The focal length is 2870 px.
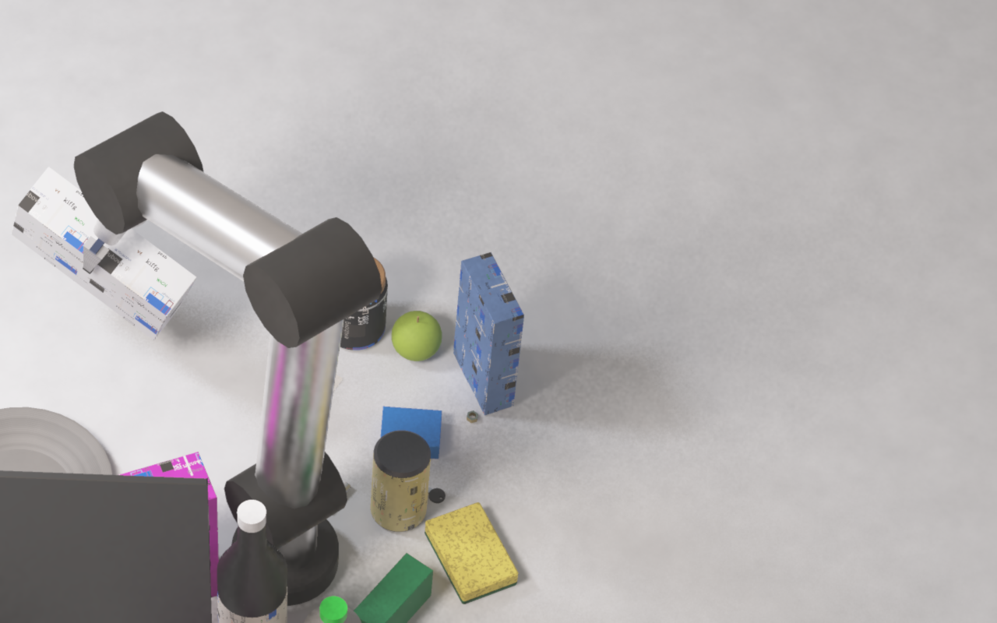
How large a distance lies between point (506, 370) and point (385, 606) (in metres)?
0.34

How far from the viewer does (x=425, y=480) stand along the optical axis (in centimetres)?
330.0

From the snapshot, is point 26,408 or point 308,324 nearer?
point 308,324

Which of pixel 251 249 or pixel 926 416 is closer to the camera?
pixel 251 249

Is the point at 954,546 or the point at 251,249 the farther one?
the point at 954,546

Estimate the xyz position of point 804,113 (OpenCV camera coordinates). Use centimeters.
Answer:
(40.4, -26.2, 379.7)

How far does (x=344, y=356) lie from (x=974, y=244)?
82.9cm

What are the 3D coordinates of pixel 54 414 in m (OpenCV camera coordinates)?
(-0.527, 0.122, 3.402)

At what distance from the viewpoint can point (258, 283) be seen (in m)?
2.83

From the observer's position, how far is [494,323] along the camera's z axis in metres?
3.32

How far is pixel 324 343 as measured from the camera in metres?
2.89

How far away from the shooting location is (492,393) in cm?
343.7

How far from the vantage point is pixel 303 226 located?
3.63 meters

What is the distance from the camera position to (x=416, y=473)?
3269 mm

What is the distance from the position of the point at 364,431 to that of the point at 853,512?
59.2cm

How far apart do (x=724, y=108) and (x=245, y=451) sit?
0.83 meters

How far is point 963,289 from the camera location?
3635 millimetres
